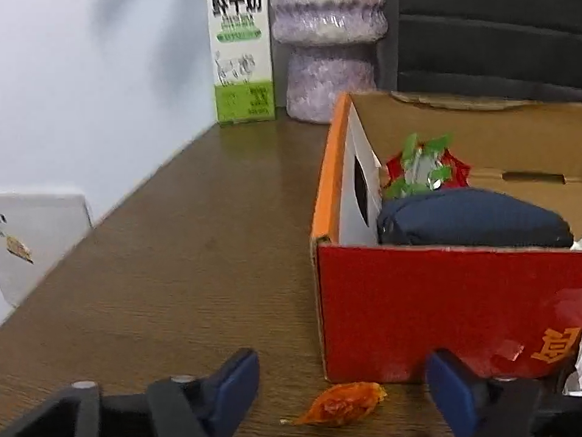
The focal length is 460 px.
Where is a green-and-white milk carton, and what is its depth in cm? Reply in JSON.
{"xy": [238, 33], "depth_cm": 48.9}
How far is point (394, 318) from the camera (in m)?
0.165
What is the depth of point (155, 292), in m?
0.251
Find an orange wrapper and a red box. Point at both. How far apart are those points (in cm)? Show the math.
Orange wrapper: pixel (345, 403), depth ≈ 17.0 cm
Red box: pixel (470, 301), depth ≈ 15.9 cm
Offset across the image ≈ 6.1 cm
Depth offset = 17.0 − 15.9 = 1.1 cm
Total distance = √(offset across the image² + depth offset²) = √(6.1² + 1.1²) = 6.2 cm
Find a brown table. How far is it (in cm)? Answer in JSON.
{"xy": [178, 277], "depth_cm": 26.5}
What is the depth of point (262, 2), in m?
0.475
